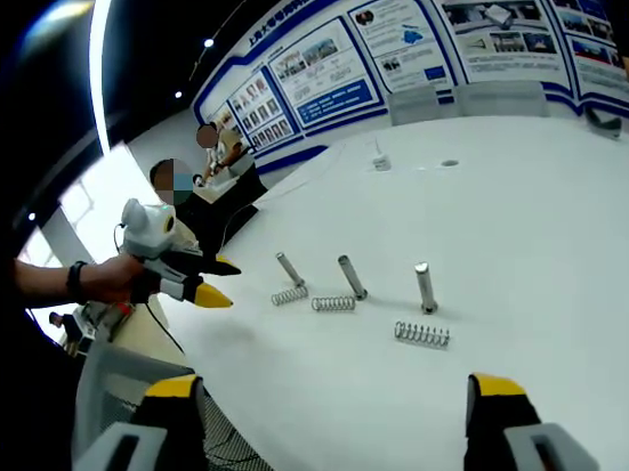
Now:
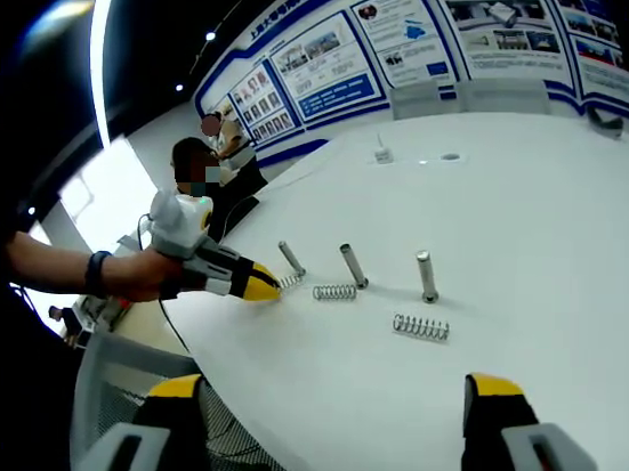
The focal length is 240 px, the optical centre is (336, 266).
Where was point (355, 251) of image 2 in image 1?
[353, 262]
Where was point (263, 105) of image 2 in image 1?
[262, 112]
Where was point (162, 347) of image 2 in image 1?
[162, 357]
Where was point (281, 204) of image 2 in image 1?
[279, 214]
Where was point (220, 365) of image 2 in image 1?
[219, 375]
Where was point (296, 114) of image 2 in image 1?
[295, 121]
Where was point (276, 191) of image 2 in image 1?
[274, 199]
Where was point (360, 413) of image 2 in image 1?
[359, 425]
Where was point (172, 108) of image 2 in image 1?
[172, 115]
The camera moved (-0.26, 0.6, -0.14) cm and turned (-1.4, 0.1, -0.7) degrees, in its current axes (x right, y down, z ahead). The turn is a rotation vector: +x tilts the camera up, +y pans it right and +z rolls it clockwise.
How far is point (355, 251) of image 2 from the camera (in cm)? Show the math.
In image 1: (353, 262)
Lens distortion: small
With the camera's turn undone = (353, 262) rotated by (1.4, -0.1, 0.7) degrees = (353, 256)
Disparity in y = 256 - 251 = 5 px, too small to triangulate
Depth ≈ 33.6 cm
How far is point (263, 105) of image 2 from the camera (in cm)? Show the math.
In image 1: (262, 112)
Lens distortion: too large to triangulate
Depth ≈ 266.9 cm
